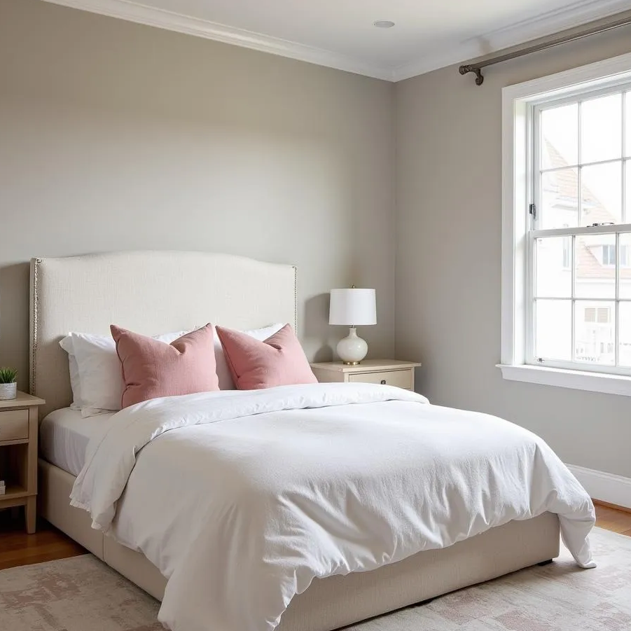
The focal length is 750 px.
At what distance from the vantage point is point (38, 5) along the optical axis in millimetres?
3891

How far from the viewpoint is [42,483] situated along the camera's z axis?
144 inches

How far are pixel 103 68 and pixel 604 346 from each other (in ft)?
10.4

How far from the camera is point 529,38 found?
174 inches

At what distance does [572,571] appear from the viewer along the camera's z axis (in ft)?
10.0

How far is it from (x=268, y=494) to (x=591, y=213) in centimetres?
283

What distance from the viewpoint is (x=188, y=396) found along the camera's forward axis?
3323 millimetres

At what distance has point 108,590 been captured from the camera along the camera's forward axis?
2.84 m

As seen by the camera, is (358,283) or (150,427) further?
(358,283)

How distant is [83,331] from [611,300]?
2849mm

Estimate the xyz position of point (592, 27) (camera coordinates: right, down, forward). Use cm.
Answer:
(148, -154, 403)

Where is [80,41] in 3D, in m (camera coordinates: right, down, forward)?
(-1.26, -1.47, 4.04)

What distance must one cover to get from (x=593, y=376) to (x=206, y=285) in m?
2.24

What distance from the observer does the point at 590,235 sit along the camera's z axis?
424 cm

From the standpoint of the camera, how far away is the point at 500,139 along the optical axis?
182 inches

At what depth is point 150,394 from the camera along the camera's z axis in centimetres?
345

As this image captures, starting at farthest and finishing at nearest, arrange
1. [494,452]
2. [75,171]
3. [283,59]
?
[283,59]
[75,171]
[494,452]

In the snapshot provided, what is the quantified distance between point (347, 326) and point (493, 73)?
6.19 ft

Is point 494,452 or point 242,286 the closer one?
point 494,452

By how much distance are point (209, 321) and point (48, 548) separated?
1.56 metres

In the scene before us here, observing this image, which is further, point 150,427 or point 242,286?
point 242,286

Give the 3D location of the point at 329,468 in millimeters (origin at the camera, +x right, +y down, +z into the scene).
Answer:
(46, 506, 2470)

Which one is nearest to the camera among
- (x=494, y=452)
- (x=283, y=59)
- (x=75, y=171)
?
(x=494, y=452)
